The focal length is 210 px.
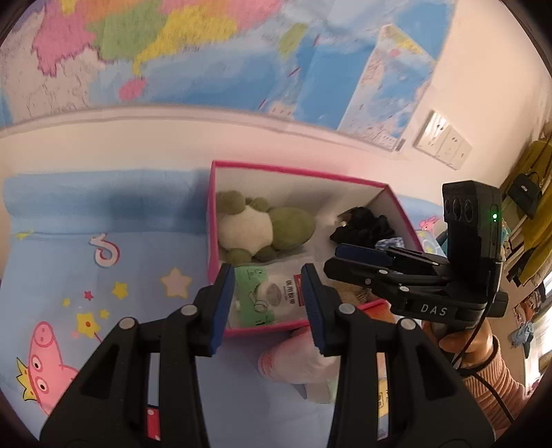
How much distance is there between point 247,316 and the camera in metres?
0.200

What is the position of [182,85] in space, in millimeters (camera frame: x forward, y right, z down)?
(190, -94, -146)

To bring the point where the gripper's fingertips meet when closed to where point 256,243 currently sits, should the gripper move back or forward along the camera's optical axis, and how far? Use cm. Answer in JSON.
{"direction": "forward", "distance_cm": 11.1}

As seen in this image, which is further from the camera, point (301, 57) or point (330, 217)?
point (330, 217)

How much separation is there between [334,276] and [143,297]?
206mm

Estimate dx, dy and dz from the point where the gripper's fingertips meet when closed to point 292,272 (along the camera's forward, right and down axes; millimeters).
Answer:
(96, 28, 27)

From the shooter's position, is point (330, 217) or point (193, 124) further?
point (330, 217)

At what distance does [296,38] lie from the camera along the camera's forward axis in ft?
0.556

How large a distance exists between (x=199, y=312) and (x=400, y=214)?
1.059ft

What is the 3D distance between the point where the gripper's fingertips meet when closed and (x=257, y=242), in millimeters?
112

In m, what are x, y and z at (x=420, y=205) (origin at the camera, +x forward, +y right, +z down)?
(0.444, 0.393, -0.030)

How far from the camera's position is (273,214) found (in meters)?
0.255

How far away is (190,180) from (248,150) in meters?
0.088

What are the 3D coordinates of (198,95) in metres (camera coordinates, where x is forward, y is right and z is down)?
(0.204, -0.078, -0.138)

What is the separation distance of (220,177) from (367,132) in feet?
0.756

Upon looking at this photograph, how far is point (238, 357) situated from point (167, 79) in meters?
0.313

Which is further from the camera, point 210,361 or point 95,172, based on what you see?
point 95,172

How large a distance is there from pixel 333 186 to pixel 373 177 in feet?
0.432

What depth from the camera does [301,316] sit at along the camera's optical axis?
0.210m

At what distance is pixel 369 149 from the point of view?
311 mm

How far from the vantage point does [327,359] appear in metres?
0.111

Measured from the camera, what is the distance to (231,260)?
0.229m

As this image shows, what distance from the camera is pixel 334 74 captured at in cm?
20.9

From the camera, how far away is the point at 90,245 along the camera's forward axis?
213 mm

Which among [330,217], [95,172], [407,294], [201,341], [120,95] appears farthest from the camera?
[330,217]

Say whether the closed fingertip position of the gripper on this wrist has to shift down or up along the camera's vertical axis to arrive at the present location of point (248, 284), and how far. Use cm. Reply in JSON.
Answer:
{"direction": "down", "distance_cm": 3.6}

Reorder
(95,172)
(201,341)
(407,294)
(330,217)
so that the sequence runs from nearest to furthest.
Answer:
(201,341), (407,294), (95,172), (330,217)
